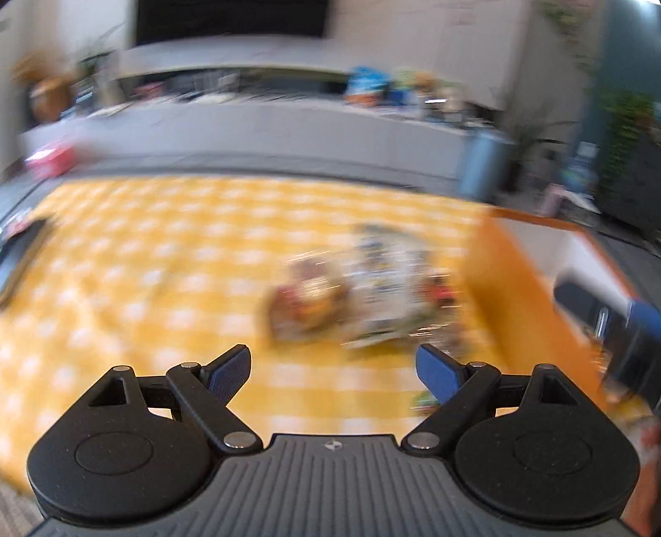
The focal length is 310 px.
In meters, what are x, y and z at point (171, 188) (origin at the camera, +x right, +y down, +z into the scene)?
(-0.293, -0.150, 0.513)

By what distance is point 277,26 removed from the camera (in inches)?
50.05

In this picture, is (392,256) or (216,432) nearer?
(216,432)

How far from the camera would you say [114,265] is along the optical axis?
35.4cm

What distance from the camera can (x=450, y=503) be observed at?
0.04m

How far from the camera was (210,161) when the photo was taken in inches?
60.42

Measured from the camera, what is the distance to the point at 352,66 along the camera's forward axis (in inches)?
59.53

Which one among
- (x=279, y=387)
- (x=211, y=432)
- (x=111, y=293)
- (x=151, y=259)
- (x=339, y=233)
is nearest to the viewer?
(x=211, y=432)

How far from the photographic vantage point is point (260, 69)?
4.968 feet

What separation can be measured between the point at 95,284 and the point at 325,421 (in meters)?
0.33

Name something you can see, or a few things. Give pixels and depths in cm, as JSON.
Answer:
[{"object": "yellow checked cloth", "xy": [164, 263], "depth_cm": 37.1}]

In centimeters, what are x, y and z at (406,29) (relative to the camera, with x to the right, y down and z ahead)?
(42.0, -134.8, 134.5)

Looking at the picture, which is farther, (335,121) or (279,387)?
(335,121)

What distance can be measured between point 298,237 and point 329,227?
5.6 centimetres

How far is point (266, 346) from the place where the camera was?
0.999ft

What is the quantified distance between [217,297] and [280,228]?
0.16m

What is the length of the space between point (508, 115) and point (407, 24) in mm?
894

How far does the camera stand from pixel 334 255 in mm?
322
